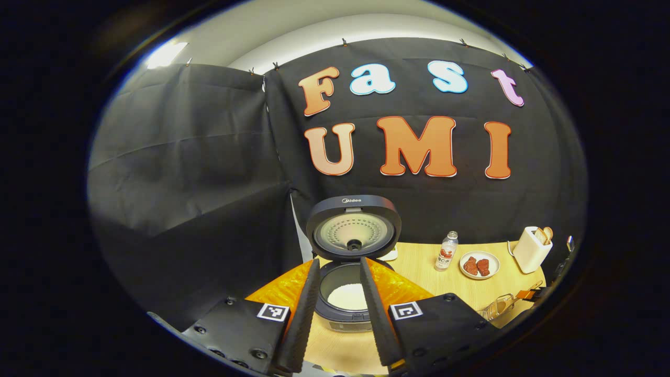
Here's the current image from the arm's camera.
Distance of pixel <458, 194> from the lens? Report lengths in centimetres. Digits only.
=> 59.8
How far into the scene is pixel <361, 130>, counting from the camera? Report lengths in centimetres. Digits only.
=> 76.7
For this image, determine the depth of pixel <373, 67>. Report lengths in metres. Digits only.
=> 0.613
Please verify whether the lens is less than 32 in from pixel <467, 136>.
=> Yes
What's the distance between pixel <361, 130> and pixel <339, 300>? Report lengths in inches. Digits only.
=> 32.0
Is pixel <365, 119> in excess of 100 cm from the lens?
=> No
